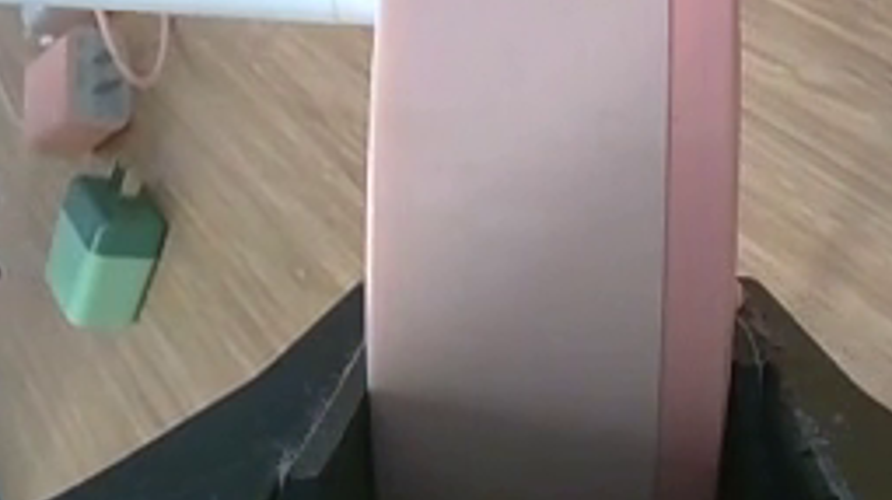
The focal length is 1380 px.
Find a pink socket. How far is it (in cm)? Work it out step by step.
Location: (536, 117)
Endpoints: (370, 187), (737, 193)
Size in pixels = √((737 − 370)² + (193 − 187)²) = 367 px
Physical size ≈ 2.8 cm
Depth = focal length × physical size ÷ size in pixels = 1380 × 2.8 ÷ 367 = 10.5 cm
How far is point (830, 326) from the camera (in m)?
0.28
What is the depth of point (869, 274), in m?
0.27
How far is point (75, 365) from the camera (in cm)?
55.4
